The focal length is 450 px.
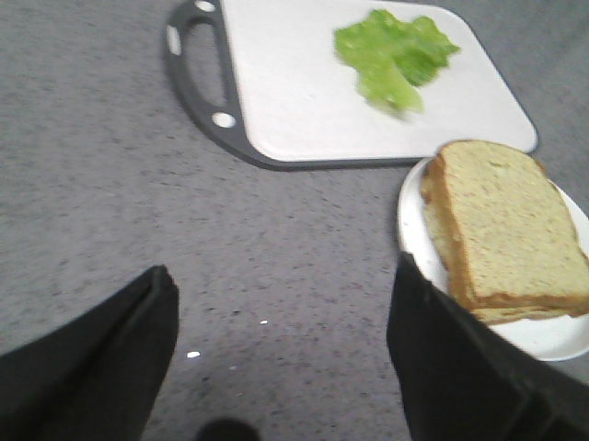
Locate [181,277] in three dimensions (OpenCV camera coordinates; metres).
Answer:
(-0.072, 0.049, 0.287)

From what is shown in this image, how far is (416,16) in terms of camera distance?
0.536 metres

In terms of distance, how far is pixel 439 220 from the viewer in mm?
342

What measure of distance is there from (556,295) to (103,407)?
31.7cm

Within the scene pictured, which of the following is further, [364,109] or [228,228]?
[364,109]

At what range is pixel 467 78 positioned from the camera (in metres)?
0.489

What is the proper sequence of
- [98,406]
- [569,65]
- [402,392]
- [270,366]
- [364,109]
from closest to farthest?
[98,406]
[402,392]
[270,366]
[364,109]
[569,65]

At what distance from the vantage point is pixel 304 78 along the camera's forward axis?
418mm

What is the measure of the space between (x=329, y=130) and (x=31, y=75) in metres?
0.235

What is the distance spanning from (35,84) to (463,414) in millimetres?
365

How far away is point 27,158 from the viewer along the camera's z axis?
0.305 m

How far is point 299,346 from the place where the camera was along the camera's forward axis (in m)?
0.282

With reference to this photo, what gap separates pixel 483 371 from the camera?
0.078 m

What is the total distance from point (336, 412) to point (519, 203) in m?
0.204

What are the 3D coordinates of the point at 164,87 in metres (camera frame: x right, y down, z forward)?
(-0.108, -0.093, 0.373)

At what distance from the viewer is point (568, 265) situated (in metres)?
0.323

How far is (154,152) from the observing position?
0.335 metres

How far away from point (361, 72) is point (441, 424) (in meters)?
0.390

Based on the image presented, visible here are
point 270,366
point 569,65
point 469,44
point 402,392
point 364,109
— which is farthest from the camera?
point 569,65

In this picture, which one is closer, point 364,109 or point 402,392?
point 402,392

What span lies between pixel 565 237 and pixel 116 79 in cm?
36.5

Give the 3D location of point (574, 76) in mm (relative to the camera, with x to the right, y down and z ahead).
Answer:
(347, -154, 565)
